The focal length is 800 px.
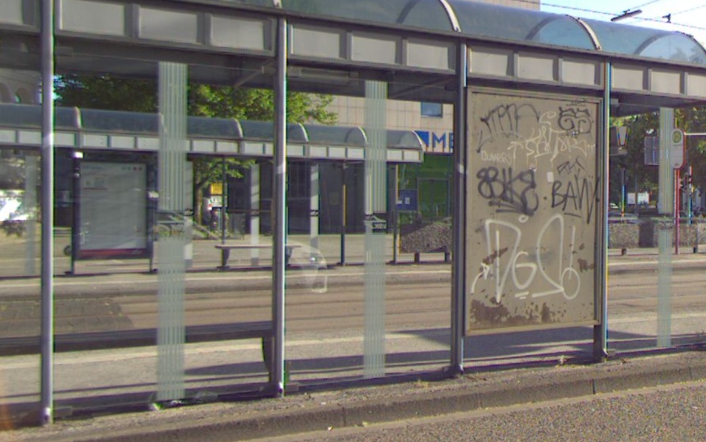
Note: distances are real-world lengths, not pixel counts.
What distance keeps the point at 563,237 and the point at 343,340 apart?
231 centimetres

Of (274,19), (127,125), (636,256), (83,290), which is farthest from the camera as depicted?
(636,256)

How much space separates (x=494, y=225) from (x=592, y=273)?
0.99 m

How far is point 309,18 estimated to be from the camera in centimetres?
567

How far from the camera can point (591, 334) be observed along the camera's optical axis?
22.0ft

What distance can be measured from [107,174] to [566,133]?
39.2ft

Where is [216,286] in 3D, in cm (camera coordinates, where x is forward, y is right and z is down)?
(1424, -223, 105)

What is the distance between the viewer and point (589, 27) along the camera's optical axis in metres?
6.56

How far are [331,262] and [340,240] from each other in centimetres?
121

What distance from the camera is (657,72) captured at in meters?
6.71

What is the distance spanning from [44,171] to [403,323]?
439 centimetres

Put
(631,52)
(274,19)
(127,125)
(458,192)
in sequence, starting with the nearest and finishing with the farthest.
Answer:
(274,19), (458,192), (631,52), (127,125)

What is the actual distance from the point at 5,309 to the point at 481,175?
25.4 ft

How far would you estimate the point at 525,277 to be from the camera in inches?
250

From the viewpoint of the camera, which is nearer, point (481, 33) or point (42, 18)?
point (42, 18)

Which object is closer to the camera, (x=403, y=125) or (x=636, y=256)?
(x=636, y=256)

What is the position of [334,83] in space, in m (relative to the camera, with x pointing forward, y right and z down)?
(7.41, -0.14, -1.20)

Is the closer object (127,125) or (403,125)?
(127,125)

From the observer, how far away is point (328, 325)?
8725 mm

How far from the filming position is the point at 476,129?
613 cm

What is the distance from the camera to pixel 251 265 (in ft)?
53.3

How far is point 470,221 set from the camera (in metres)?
6.13

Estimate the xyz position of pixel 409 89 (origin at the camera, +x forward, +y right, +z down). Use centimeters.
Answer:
(766, 55, -121)
